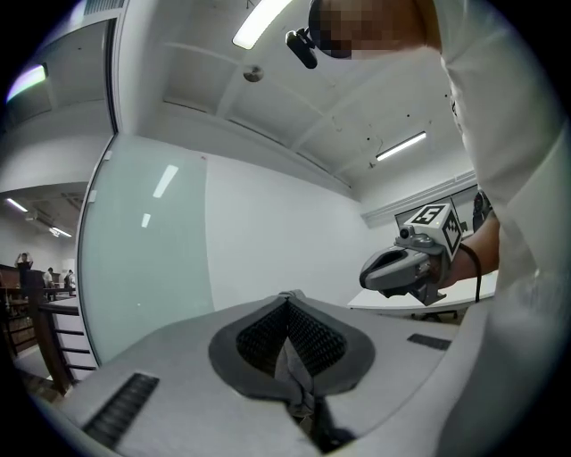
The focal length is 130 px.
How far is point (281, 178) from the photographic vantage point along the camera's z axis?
82.54 inches

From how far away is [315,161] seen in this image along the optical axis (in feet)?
10.918

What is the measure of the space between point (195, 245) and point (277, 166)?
2077 mm

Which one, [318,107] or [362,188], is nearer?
[318,107]

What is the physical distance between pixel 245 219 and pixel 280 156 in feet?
6.020

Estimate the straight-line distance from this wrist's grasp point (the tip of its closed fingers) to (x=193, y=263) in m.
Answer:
1.172

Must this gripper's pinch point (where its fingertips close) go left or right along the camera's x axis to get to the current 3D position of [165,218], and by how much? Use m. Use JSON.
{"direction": "left", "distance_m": 0.945}

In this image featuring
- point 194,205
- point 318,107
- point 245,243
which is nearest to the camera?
point 194,205

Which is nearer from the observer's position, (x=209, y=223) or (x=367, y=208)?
(x=209, y=223)

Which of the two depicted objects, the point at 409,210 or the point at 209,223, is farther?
the point at 409,210

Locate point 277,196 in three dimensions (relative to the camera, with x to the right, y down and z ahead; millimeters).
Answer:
(-119, -461, 1920)

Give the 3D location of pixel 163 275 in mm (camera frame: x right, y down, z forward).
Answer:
(-873, 335, 737)

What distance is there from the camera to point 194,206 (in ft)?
3.586

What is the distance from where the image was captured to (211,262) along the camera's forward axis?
1.114m

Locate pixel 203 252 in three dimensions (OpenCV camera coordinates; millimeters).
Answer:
(-730, 210, 1081)

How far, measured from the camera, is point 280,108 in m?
2.022

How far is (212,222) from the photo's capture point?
4.058 ft

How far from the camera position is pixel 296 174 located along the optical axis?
276.7 cm

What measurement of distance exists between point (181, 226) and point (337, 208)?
116.11 inches

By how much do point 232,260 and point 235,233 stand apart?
0.282 meters

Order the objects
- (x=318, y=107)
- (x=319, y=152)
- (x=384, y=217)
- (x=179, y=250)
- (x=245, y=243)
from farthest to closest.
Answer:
(x=384, y=217) → (x=319, y=152) → (x=318, y=107) → (x=245, y=243) → (x=179, y=250)

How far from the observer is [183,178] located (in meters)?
1.025

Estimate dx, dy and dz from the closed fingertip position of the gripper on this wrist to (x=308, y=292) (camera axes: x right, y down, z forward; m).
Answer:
(0.296, 0.826, 1.630)

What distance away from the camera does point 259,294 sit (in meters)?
1.315

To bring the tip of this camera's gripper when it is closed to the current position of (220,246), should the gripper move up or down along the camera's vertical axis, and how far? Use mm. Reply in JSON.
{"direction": "down", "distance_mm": 123}

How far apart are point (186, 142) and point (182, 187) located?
43.49 inches

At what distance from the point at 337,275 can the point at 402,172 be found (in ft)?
12.495
